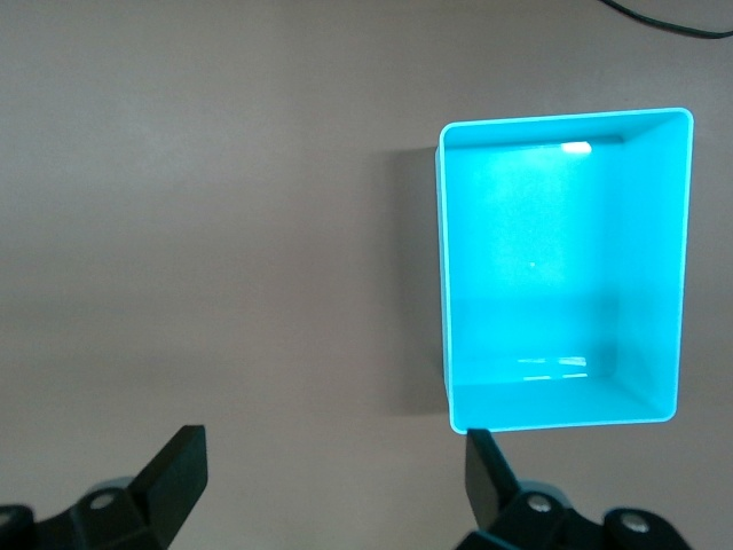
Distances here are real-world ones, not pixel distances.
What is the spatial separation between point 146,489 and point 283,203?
446 mm

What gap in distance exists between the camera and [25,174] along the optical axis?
529 millimetres

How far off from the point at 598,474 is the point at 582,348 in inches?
7.12

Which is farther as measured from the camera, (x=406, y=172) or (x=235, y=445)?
(x=235, y=445)

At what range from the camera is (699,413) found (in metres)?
0.572

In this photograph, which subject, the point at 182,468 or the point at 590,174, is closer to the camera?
the point at 182,468

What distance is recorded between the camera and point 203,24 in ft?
1.639

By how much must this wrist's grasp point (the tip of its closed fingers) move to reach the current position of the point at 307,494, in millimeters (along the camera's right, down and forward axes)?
(-73, 235, 434)

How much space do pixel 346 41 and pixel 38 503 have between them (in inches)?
28.60

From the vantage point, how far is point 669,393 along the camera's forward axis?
1.510ft

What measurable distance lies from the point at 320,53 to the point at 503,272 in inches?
13.21

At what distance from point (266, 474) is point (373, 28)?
1.886ft

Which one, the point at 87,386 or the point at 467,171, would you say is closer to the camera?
the point at 467,171

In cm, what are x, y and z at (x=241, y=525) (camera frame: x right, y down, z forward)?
(-17.7, 34.3, 60.7)

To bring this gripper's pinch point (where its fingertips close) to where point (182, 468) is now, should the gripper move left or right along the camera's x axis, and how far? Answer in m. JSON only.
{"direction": "left", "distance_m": 0.045}

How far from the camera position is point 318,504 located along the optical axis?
0.600m

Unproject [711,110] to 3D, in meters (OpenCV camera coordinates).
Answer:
(0.398, -0.193, 0.510)

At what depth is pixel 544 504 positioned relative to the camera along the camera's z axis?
0.102 m

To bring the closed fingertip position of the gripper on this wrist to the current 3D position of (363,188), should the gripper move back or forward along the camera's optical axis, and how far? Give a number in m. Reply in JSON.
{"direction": "forward", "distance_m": 0.365}

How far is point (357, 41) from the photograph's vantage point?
501mm

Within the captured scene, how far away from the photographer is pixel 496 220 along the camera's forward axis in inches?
20.98

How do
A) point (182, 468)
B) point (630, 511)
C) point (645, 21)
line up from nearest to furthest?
point (630, 511) → point (182, 468) → point (645, 21)

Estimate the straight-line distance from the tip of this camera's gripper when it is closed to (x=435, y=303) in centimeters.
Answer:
39.9

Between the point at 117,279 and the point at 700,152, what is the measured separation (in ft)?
2.368

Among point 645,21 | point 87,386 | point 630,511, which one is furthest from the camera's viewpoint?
point 87,386

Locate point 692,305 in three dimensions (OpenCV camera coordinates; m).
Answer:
(0.404, 0.036, 0.549)

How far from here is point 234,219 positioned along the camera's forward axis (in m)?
0.536
